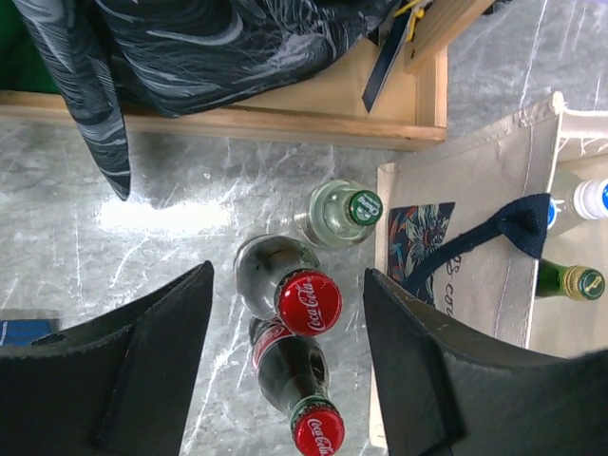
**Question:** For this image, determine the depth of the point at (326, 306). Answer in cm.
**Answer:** 15.5 cm

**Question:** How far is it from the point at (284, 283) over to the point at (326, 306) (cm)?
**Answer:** 2.0 cm

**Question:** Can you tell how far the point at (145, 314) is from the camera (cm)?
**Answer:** 9.2 cm

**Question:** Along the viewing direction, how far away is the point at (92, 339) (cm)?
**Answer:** 7.4 cm

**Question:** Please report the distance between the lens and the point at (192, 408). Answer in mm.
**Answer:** 416 mm

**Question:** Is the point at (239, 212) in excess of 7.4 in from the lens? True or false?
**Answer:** true

